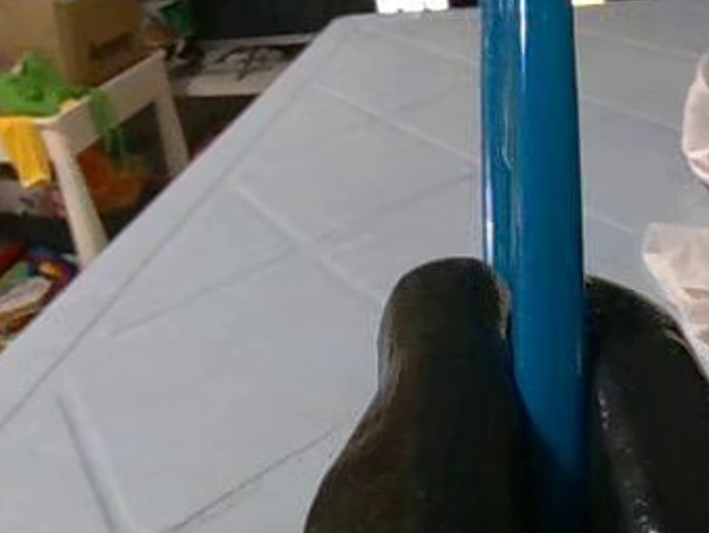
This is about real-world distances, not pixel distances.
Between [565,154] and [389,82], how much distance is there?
21.44 inches

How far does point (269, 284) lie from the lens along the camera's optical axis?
36.8cm

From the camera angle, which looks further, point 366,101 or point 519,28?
point 366,101

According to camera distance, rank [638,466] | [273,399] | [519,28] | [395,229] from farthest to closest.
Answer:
[395,229]
[273,399]
[519,28]
[638,466]

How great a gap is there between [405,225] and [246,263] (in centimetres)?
7.4

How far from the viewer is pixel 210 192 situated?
0.47 m

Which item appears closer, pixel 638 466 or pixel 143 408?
pixel 638 466

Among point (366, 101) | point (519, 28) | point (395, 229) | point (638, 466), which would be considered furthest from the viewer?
point (366, 101)

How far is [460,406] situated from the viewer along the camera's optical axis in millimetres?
67

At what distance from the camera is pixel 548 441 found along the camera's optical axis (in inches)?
2.66

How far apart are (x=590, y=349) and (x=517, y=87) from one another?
0.086 ft

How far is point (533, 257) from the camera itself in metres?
0.07

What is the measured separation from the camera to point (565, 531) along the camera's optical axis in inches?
2.58

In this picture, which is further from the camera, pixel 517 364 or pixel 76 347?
pixel 76 347

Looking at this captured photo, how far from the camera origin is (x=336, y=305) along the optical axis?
13.55 inches

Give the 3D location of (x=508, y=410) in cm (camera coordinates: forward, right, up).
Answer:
(6.8, 1.2, -1.1)

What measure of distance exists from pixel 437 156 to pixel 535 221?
403mm

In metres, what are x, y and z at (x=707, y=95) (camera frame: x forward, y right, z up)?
(0.319, 0.138, 0.067)

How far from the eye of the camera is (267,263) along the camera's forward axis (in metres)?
0.39

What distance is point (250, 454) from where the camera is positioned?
27.2 cm

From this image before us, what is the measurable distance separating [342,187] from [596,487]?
0.39 metres

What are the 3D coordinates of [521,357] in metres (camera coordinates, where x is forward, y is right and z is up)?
(0.071, 0.014, -0.008)

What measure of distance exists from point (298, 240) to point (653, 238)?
161 millimetres
